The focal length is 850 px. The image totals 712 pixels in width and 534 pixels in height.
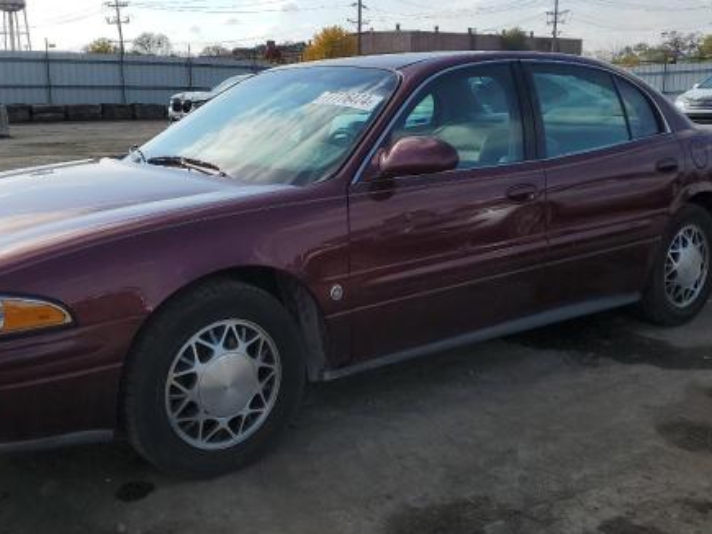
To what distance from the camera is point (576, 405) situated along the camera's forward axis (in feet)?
12.3

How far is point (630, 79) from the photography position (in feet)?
15.3

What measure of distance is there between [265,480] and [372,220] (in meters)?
1.06

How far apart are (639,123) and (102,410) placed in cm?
320

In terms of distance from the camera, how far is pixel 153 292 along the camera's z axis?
2.72 m

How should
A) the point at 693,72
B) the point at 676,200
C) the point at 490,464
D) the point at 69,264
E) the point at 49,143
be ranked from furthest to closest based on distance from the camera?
the point at 693,72, the point at 49,143, the point at 676,200, the point at 490,464, the point at 69,264

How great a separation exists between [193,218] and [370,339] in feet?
2.98

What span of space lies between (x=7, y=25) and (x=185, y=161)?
7351 cm

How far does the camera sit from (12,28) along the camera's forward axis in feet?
227

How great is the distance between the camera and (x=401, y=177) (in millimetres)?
3385

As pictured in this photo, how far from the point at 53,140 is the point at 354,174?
15.7m

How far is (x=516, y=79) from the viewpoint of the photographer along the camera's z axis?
3997 mm

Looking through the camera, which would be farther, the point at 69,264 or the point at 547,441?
the point at 547,441

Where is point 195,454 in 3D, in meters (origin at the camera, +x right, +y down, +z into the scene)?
(-0.56, 0.66, 2.94)

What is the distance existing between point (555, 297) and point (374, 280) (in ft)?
3.82

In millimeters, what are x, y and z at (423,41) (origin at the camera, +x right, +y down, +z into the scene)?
(5490, -18530, 70089)

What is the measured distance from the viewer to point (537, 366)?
422 centimetres

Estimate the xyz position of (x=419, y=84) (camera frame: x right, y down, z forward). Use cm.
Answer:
(27, -78, 362)

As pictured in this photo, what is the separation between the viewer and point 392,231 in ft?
11.0

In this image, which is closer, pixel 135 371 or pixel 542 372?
pixel 135 371

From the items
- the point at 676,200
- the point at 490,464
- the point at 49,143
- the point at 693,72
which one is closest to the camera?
the point at 490,464

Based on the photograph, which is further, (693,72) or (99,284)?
(693,72)

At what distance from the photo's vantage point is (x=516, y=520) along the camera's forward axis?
9.16 feet
